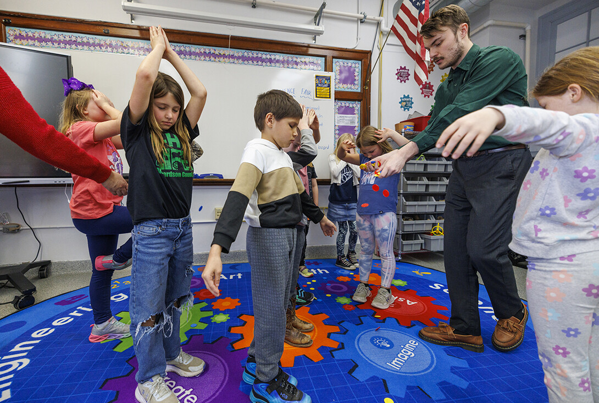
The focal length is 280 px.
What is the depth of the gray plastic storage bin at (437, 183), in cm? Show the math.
Endpoints: (428, 183), (447, 183)
Real size ≈ 20.7 cm
Apparent size = 447 − 428 = 19 px
Distance from the camera = focal length × real size ÷ apparent size = 280 × 20.7 ÷ 19 = 305.1 cm
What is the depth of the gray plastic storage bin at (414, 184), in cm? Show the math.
Endpoints: (401, 180), (428, 181)
Real size ≈ 27.9 cm
Apparent size = √((428 − 401)² + (181 − 180)²) = 27 px
Distance from the camera = focal length × real size ÷ apparent size = 280 × 27.9 ÷ 27 = 289.3 cm
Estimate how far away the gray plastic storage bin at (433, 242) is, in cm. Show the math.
Endpoints: (420, 235), (443, 235)
Real size ≈ 23.6 cm
Apparent size = 443 − 420 = 23 px
Distance from the camera = focal length × real size ÷ apparent size = 280 × 23.6 ÷ 23 = 287.3 cm
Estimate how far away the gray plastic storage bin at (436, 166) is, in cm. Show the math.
Endpoints: (424, 164), (447, 164)
Real size ≈ 23.9 cm
Apparent size = 447 − 424 = 23 px
Distance from the camera = focal length × real size ÷ apparent size = 280 × 23.9 ÷ 23 = 291.0 cm
